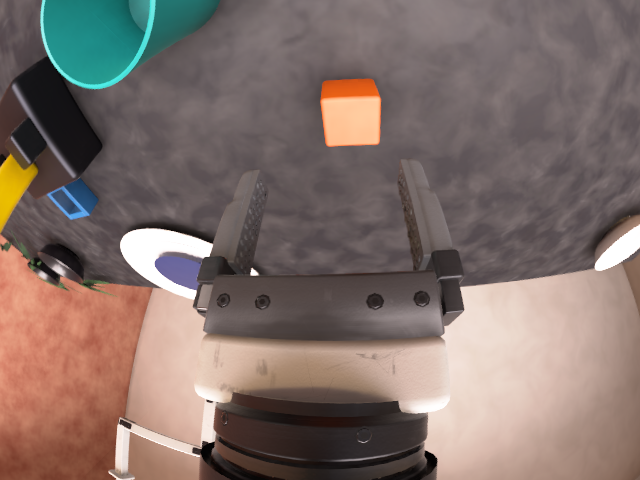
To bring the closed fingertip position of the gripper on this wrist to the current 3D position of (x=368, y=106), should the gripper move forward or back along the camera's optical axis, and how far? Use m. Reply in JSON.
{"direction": "forward", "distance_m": 0.023}

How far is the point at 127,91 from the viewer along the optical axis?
16.2 centimetres

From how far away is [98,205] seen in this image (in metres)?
0.298

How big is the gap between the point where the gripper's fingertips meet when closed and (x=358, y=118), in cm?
6.2

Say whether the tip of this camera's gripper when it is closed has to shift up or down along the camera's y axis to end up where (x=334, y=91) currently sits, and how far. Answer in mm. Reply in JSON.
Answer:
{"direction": "up", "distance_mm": 68}

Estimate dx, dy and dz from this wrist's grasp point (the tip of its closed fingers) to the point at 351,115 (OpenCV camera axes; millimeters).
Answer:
(16, -50, 30)

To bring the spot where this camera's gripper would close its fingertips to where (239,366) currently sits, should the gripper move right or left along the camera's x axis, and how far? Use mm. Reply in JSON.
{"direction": "left", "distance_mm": 26}

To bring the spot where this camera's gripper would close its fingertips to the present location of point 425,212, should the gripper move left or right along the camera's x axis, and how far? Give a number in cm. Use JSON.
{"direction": "right", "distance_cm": 3.6}

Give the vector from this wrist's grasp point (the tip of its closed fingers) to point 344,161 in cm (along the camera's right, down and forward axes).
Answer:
(1.9, -4.3, 11.2)

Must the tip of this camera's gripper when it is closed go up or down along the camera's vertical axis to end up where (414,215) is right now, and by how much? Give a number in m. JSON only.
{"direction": "down", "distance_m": 0.024}

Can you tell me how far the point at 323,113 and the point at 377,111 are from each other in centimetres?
3.6

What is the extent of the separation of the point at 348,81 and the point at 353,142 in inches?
1.91

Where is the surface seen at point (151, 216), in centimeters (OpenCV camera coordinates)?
(-24.9, -3.5, 31.9)

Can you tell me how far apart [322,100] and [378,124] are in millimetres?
42

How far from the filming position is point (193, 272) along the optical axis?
425 millimetres

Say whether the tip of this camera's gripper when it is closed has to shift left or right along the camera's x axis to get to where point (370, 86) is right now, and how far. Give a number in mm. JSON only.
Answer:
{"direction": "right", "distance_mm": 30}

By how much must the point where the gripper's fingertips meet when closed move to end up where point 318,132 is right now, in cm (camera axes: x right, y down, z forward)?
(-0.6, -6.2, 8.6)

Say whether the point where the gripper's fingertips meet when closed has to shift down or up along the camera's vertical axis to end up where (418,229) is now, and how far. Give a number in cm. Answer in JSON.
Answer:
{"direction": "down", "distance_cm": 2.9}

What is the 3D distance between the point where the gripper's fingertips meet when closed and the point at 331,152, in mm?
115

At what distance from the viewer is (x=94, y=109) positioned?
0.552 ft
